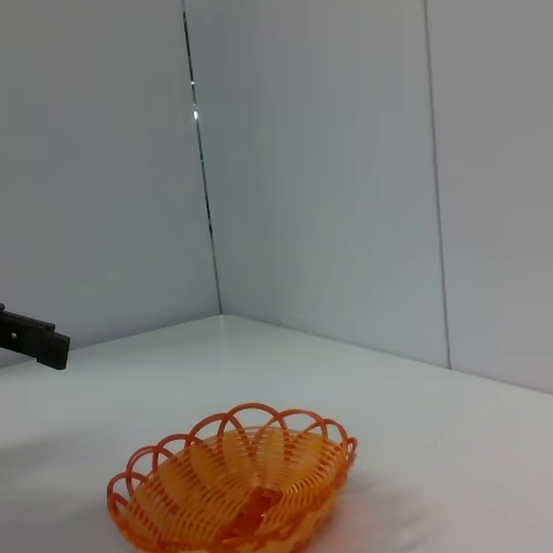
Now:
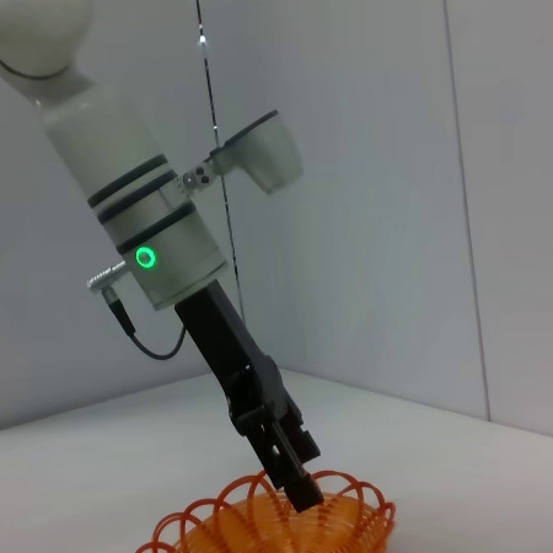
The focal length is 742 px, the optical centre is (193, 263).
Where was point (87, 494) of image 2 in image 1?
[62, 433]
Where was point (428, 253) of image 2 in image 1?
[396, 208]
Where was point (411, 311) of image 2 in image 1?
[378, 264]
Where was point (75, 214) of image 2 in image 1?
[50, 163]
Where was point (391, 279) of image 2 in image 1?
[360, 233]
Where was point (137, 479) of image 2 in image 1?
[110, 420]
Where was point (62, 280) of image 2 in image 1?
[36, 229]
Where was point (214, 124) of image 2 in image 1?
[192, 81]
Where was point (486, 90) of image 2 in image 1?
[457, 47]
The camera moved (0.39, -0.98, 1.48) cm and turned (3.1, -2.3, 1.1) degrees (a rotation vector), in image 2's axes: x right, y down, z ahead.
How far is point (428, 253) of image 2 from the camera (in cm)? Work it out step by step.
Same point in image 1: (396, 208)
Lens distortion: small
With the camera's turn undone = (396, 208) rotated by (-3.1, 2.3, -1.1) degrees = (427, 244)
Parallax in y = 244 - 253 = -9 px, too small to triangulate
Depth ≈ 69.5 cm
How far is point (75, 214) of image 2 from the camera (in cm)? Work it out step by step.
Same point in image 1: (50, 163)
Lens distortion: small
With the camera's turn undone = (50, 163) rotated by (-3.1, 2.3, -1.1) degrees = (80, 207)
Parallax in y = 207 - 214 = -7 px, too small to triangulate
Depth ≈ 92.9 cm
